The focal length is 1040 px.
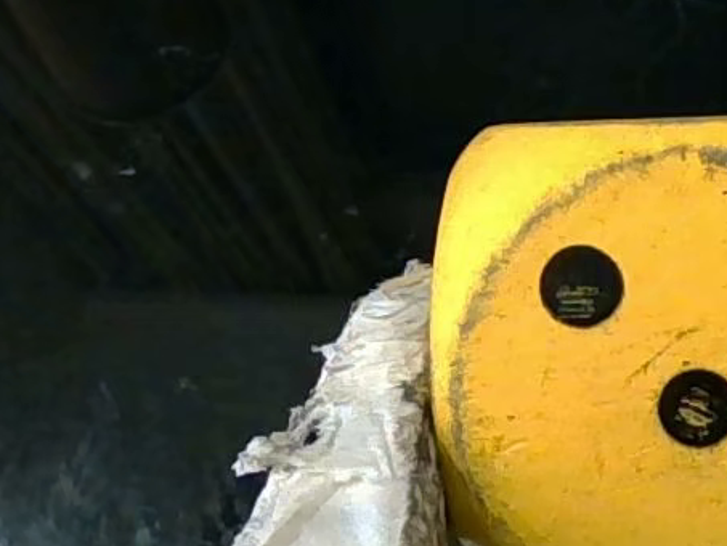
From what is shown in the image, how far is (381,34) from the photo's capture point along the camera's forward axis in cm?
35.1

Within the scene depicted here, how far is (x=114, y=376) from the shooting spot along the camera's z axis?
1.010ft

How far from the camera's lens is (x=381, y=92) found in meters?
0.34

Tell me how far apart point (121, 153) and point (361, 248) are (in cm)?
8.8

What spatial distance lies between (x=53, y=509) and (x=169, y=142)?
11.9 centimetres

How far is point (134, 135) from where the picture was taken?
352 mm

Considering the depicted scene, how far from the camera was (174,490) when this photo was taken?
0.936 ft

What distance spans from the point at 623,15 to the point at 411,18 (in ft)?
0.23

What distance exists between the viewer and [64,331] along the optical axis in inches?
12.59

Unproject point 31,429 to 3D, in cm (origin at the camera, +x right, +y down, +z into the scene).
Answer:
(-8.8, 4.4, 30.6)

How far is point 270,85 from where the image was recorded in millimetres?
351

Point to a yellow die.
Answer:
(705, 379)

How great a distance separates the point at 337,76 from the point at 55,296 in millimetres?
108

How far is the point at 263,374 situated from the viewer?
0.30 metres

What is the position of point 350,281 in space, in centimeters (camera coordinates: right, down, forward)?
(-0.3, 0.3, 30.6)
